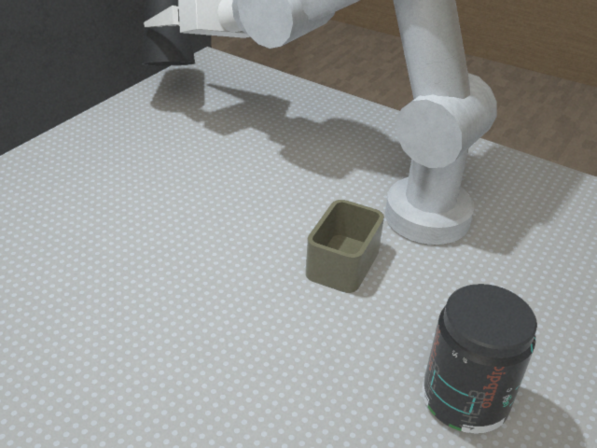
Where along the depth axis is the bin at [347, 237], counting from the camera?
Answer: Approximately 34.0 inches.
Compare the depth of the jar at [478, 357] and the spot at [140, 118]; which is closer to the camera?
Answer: The jar at [478, 357] is nearer.
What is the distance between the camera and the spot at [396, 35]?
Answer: About 128.1 inches from the camera.
